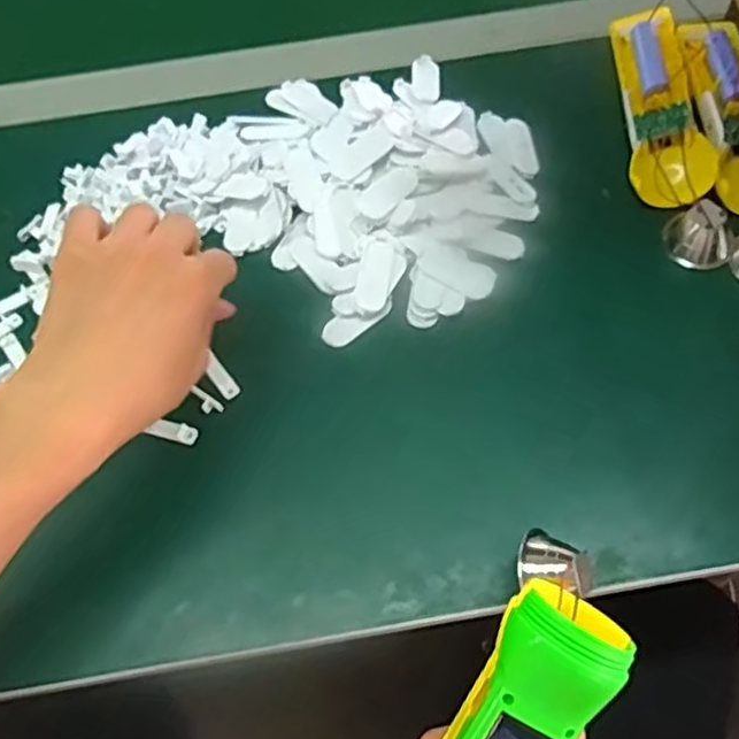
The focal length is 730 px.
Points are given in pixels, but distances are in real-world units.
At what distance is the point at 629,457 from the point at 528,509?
0.222ft

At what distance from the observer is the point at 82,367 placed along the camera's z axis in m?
0.331

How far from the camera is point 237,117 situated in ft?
1.773

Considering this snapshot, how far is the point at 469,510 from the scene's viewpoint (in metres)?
0.411

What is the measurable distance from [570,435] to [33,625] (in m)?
0.316

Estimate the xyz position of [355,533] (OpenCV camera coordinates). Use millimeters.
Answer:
(-7, 91, 404)

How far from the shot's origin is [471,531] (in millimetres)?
404

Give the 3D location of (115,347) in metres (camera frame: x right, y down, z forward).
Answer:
(-0.113, -0.010, 0.334)

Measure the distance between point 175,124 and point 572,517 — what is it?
0.386 meters

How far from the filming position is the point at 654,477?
409mm

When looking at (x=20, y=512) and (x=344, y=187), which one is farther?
(x=344, y=187)

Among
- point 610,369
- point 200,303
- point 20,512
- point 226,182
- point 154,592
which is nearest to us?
point 20,512

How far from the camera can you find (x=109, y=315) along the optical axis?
33.8 centimetres

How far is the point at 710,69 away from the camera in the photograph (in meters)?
0.505

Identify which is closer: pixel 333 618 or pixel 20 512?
pixel 20 512

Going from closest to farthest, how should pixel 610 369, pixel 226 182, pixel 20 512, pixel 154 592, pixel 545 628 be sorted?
pixel 545 628, pixel 20 512, pixel 154 592, pixel 610 369, pixel 226 182

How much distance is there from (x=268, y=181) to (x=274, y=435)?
176 mm

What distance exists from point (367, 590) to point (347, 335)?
0.156 metres

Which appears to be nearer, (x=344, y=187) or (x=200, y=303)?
(x=200, y=303)

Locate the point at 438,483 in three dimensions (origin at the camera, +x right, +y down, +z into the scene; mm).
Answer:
(40, 66, 420)

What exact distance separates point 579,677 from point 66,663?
0.265m

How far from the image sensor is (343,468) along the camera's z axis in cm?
42.5

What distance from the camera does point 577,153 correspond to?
0.508 m
